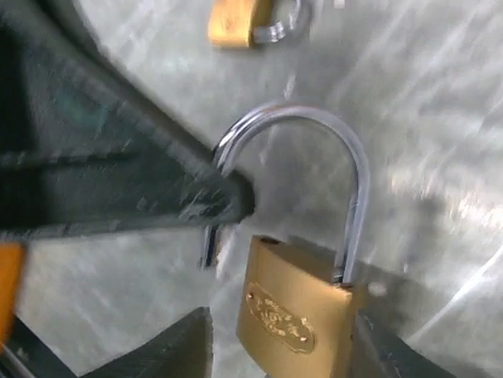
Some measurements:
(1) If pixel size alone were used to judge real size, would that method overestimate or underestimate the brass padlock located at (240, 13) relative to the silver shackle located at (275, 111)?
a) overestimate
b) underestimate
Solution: b
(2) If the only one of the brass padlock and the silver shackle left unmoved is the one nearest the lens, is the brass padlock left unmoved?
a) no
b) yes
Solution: a
